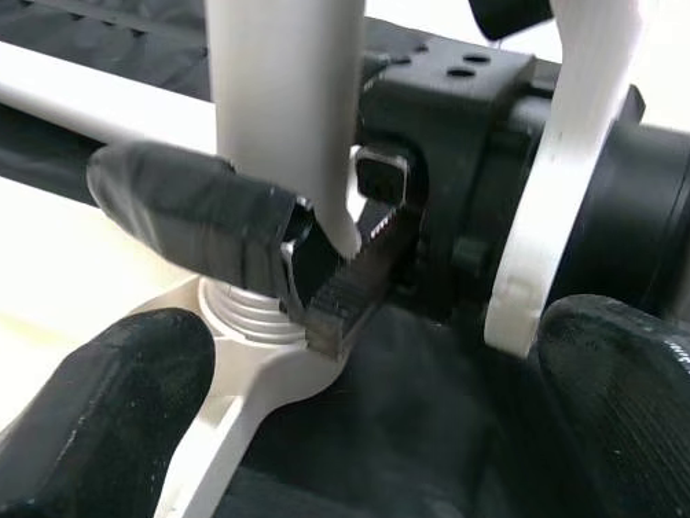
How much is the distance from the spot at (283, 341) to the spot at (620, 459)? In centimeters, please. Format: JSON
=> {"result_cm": 10.6}
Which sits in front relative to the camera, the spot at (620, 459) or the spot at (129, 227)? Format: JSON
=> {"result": "spot at (620, 459)"}
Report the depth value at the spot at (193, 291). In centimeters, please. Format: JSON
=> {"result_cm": 16.8}
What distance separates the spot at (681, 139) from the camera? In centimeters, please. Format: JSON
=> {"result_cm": 11.4}
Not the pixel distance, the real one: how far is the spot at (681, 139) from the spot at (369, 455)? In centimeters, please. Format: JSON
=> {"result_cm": 13.1}
